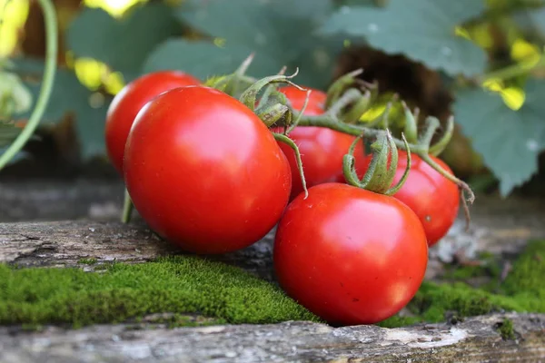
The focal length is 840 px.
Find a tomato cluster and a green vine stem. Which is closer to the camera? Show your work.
Tomato cluster: pixel (263, 191), depth: about 29.5 cm
Green vine stem: pixel (376, 132), depth: about 32.7 cm
Comparison: 29.5 < 32.7
Closer to the camera: tomato cluster
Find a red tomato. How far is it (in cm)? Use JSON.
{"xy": [205, 171], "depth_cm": 28.7}
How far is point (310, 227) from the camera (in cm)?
30.0
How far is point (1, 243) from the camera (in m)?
0.29
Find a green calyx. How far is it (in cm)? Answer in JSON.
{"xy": [377, 166], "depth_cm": 30.3}
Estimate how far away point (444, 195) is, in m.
0.34
